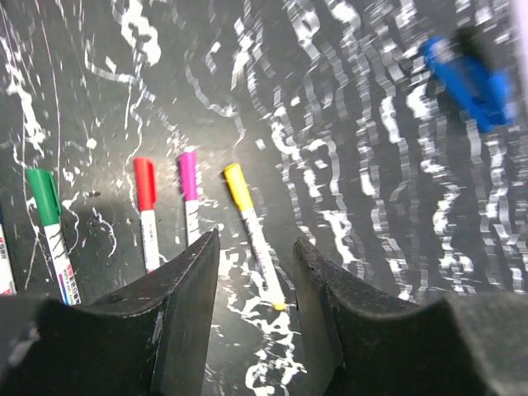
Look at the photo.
What distance lies between the yellow pen cap at column 233, row 173 and the tips of the gripper? Give it in cm. Leave out the unit.
Answer: 14.0
Looking at the image, is the blue stapler at column 479, row 84 situated on the gripper's left or right?
Answer: right
In 3D, how far are the fingertips from the magenta-purple pen cap at column 187, row 160? Give it in cm. Leave out the unit.
Answer: 14.0
